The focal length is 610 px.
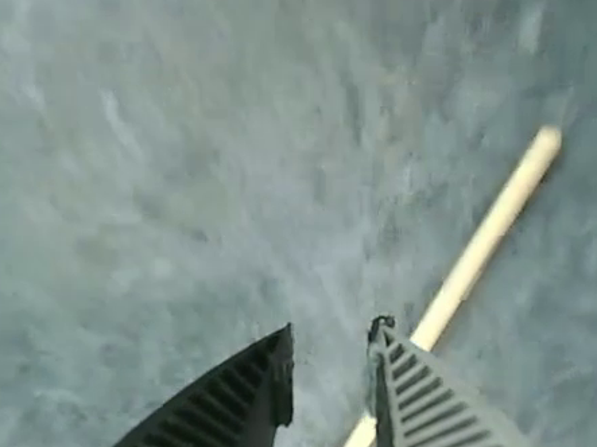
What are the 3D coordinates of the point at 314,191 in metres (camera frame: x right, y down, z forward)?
(0.004, -0.008, 0.155)

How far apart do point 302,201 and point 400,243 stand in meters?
0.027

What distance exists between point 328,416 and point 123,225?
0.076 meters

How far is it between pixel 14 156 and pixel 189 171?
0.047 m

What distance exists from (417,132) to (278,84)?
3.6 centimetres

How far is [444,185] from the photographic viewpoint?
0.150 m

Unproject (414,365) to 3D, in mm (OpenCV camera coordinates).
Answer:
(22, 27, 115)

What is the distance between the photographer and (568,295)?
5.95 inches

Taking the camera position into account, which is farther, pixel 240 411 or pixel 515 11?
pixel 515 11

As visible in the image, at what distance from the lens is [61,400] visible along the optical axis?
0.176m

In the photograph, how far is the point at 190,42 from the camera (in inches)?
6.05

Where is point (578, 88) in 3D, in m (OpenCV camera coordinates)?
(0.066, -0.032, 0.143)

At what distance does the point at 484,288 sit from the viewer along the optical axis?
0.154 m

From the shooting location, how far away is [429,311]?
154 millimetres

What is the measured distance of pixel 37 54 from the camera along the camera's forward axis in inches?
6.27

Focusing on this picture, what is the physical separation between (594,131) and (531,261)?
0.112ft

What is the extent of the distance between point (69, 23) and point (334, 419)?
12.4cm

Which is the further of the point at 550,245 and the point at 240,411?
the point at 550,245

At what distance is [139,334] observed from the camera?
16.9cm

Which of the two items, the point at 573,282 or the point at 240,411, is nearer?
the point at 240,411

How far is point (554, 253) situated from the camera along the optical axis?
0.150m
